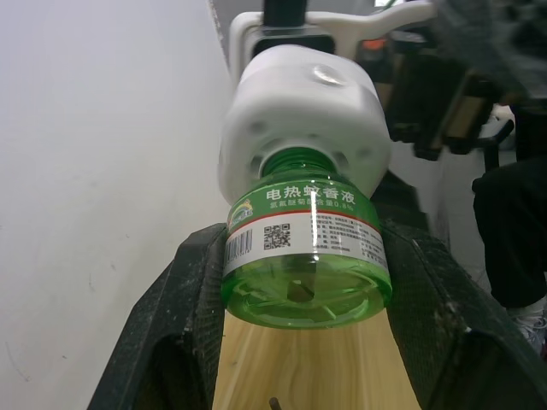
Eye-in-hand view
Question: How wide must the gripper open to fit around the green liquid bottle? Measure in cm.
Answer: About 3.6 cm.

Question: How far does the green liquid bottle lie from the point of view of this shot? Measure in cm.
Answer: About 6.9 cm.

